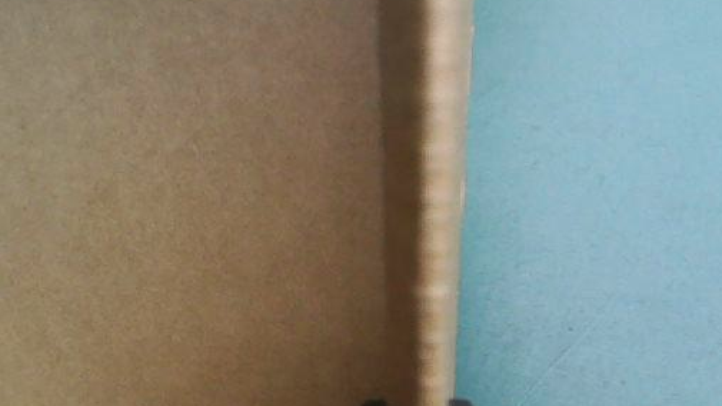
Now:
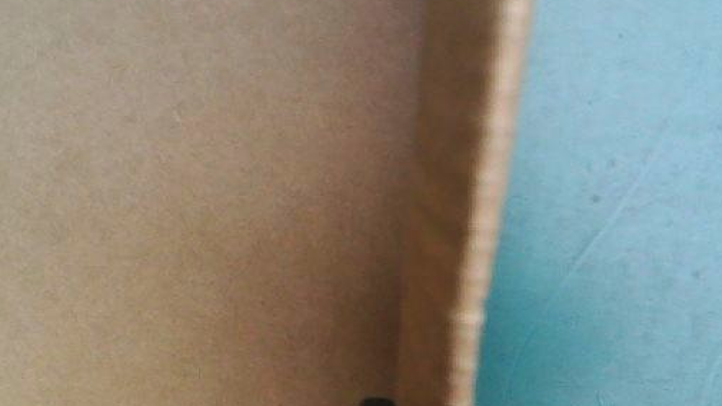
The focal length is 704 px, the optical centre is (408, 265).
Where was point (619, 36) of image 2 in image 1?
[591, 247]
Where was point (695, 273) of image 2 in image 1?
[622, 381]
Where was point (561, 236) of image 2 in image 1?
[548, 347]
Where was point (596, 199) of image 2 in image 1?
[570, 330]
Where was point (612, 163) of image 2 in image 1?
[581, 312]
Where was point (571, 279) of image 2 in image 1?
[551, 372]
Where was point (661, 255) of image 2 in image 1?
[603, 367]
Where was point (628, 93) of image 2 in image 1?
[593, 276]
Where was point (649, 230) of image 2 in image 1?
[598, 352]
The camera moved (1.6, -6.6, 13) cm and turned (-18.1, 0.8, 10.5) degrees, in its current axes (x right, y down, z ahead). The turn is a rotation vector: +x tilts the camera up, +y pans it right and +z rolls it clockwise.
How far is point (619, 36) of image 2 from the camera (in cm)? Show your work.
Match in image 1: (591, 247)
Lens distortion: small
Corrected for the turn = (591, 247) rotated by (18.1, -0.8, -10.5) degrees = (565, -19)
Shift in y = -19 - 36 = -55 px
Pixels from centre = -19 - 265 = -284 px
Depth = (focal length · move down - pixels from centre · move ahead) / shift = (704 · (-6.6) - (-284) · 13) / (-55) = (-4646.4 - (-3692)) / (-55) = -954.4 / (-55) = 17.4 cm
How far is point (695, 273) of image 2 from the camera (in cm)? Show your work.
Match in image 1: (622, 381)
Lens distortion: small
Corrected for the turn = (622, 381) rotated by (18.1, -0.8, -10.5) degrees = (610, 118)
Shift in y = 118 - 273 = -155 px
Pixels from centre = 118 - 265 = -147 px
Depth = (focal length · move down - pixels from centre · move ahead) / shift = (704 · (-6.6) - (-147) · 13) / (-155) = (-4646.4 - (-1911)) / (-155) = -2735.4 / (-155) = 17.6 cm
